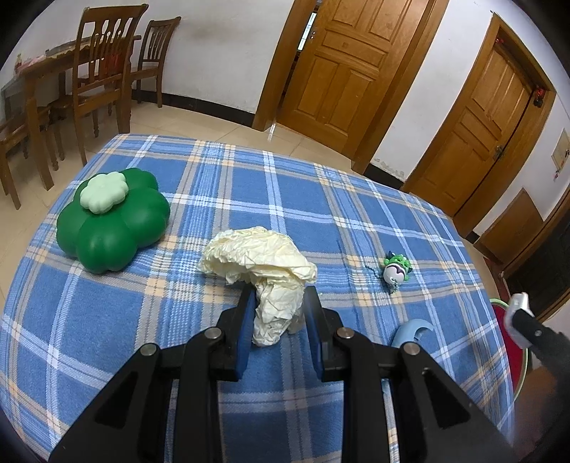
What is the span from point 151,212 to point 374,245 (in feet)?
0.658

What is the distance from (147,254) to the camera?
13.1cm

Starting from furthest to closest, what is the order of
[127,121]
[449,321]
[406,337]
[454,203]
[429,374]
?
[454,203] > [127,121] > [449,321] > [406,337] > [429,374]

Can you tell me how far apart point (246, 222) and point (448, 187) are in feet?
7.572

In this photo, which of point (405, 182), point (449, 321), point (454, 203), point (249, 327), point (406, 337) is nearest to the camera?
point (249, 327)

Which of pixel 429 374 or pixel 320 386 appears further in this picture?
pixel 320 386

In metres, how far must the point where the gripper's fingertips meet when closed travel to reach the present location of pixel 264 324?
0.030

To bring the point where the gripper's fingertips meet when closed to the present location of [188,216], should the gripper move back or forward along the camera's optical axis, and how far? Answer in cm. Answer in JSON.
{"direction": "forward", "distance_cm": 3.4}

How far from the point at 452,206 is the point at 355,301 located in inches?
95.17

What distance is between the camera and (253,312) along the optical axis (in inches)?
4.05

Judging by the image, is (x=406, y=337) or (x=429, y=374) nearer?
(x=429, y=374)

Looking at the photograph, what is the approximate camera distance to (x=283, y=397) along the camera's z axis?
99 millimetres

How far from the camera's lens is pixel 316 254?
0.178 meters

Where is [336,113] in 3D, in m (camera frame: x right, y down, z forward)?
(0.460, -1.047, 1.625)

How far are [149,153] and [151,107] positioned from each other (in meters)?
2.061

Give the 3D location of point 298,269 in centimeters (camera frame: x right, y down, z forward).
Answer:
(0.8, 1.7, 10.6)

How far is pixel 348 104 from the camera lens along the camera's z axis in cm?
153.0

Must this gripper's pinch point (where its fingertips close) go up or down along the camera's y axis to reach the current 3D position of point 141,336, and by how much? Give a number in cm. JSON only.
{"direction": "down", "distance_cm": 2.3}

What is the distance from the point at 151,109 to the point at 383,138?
2033 mm

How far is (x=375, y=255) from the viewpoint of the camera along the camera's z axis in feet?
0.654

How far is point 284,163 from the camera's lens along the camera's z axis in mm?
261

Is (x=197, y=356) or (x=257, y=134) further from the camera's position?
(x=257, y=134)

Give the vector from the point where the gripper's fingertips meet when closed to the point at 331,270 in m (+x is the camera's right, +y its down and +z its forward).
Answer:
(0.039, -0.007, 0.040)

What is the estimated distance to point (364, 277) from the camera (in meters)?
0.176

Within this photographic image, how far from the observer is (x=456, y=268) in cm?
23.7

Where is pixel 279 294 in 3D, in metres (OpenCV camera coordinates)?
(-0.001, 0.028, 0.104)

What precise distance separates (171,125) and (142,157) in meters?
1.597
